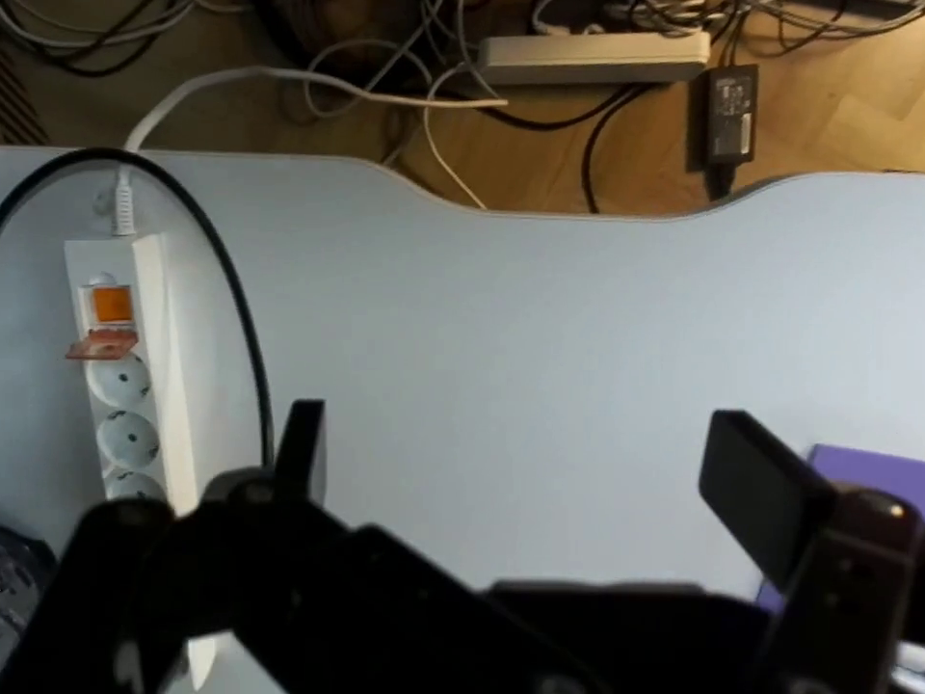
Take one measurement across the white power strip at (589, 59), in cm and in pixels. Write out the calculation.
True span ≈ 31.7 cm
Opposite edges: (478, 62), (709, 56)
Span in the image = sqrt((709 - 478)^2 + (62 - 56)^2) = 231 px
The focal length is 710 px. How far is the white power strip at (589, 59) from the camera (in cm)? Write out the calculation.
Depth = focal length * true span / span in the image = 710 * 31.7 / 231 = 97.4 cm
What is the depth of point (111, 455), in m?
0.453
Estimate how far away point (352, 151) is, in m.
1.120
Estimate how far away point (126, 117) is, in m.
1.146
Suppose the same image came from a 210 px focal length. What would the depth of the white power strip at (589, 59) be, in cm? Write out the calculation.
Depth = focal length * true span / span in the image = 210 * 31.7 / 231 = 28.8 cm
